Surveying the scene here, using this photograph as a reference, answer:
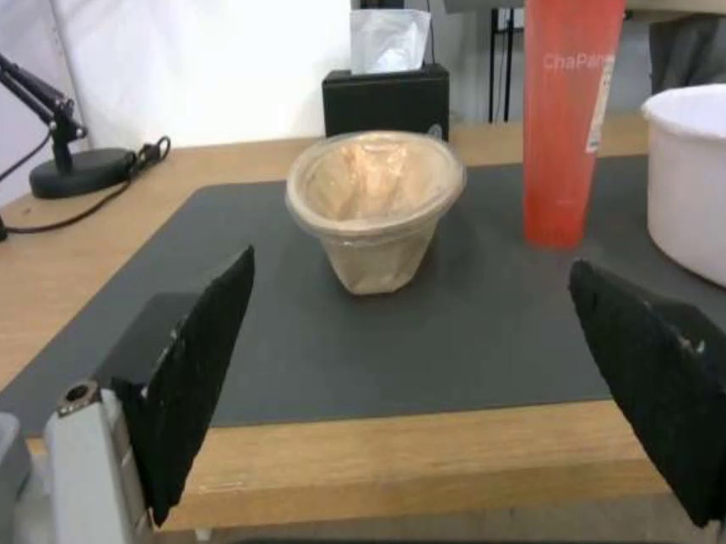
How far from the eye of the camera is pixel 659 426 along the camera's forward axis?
86 mm

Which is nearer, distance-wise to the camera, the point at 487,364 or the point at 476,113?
the point at 487,364

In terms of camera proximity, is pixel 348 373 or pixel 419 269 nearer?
pixel 348 373

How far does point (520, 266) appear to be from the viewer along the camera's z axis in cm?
35.6

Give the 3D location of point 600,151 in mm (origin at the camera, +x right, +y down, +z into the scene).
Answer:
(353, -134, 592)

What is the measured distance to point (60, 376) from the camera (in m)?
0.295

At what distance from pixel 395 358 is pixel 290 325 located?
88mm

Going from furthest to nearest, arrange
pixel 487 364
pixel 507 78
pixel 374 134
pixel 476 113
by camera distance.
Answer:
pixel 476 113
pixel 507 78
pixel 374 134
pixel 487 364

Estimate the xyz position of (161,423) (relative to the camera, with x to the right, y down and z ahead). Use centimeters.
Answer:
(-4.0, 2.3, 8.3)

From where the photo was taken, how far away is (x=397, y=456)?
0.732ft

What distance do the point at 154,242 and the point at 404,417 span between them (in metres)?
0.347

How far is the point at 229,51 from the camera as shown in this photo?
2.516ft

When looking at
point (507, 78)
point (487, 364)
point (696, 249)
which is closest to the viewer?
point (487, 364)

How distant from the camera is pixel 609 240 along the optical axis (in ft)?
1.232

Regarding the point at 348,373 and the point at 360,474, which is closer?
the point at 360,474

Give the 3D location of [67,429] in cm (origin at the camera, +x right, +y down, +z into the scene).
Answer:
(-4.9, 2.0, 7.0)

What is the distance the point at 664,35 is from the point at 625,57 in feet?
5.943

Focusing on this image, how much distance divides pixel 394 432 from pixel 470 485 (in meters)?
0.047

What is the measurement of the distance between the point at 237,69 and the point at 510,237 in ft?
1.947

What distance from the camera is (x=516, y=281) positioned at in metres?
0.340

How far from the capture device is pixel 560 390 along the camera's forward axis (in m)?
0.244

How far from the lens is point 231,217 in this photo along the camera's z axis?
502mm

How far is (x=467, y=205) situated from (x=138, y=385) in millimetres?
434
